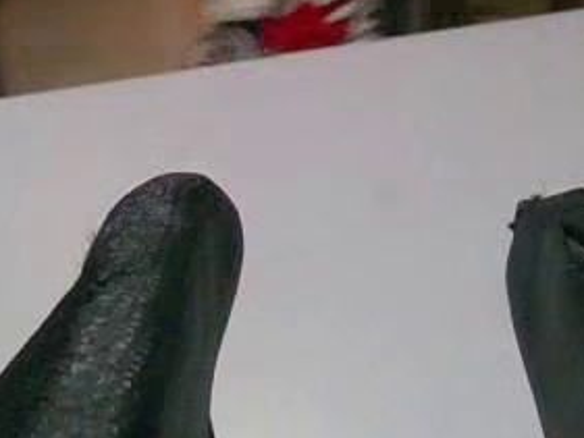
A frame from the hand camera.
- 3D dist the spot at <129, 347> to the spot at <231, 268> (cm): 2.4
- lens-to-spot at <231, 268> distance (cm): 9.0
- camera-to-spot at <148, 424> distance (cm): 6.3
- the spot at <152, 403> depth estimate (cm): 6.4
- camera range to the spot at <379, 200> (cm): 45.7
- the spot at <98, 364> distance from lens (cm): 6.6
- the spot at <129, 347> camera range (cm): 6.7
